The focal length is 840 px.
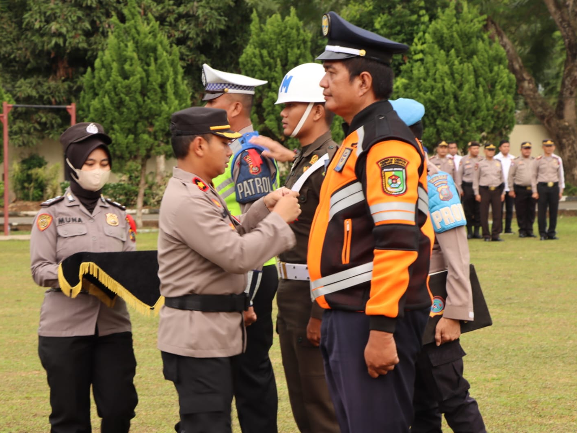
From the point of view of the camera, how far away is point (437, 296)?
14.0 ft

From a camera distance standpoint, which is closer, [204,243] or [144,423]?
[204,243]

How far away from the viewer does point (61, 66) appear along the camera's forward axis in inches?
1191

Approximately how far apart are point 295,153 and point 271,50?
22.5 metres

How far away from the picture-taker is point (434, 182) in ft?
13.9

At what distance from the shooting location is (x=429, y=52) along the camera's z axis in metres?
26.0

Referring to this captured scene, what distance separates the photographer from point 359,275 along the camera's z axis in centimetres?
316

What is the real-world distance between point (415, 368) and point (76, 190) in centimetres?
196

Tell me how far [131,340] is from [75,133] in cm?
114

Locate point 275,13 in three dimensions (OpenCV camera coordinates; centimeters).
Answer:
(-46, -736, 3050)

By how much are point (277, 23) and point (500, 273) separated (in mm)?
16098

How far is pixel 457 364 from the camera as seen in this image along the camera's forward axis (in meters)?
4.22

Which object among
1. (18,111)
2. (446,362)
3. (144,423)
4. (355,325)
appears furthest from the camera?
(18,111)

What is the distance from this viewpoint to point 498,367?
6.71 m

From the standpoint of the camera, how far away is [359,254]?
317 centimetres

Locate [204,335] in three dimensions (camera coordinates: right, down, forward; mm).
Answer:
(-358, 510, 3601)

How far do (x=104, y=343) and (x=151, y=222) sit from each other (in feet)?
65.0

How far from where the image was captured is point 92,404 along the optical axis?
20.0ft

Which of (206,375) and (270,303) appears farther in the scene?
(270,303)

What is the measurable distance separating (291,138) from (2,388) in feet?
63.8

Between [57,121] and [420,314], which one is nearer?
[420,314]

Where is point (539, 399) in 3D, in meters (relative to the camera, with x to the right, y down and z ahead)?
(1.71, 1.25, 5.74)

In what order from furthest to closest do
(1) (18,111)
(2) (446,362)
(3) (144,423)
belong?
(1) (18,111) > (3) (144,423) > (2) (446,362)
